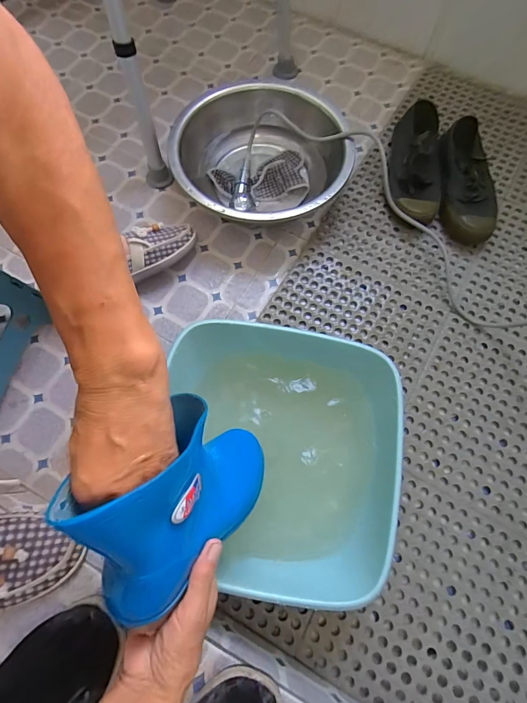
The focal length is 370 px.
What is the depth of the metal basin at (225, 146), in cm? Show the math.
Endpoints: (166, 152), (355, 152)
Real size ≈ 36.1 cm
Size in the image = 355 - 166 = 189 px
Distance from the camera = focal length × real size / size in the image = 370 × 36.1 / 189 = 70.7 cm
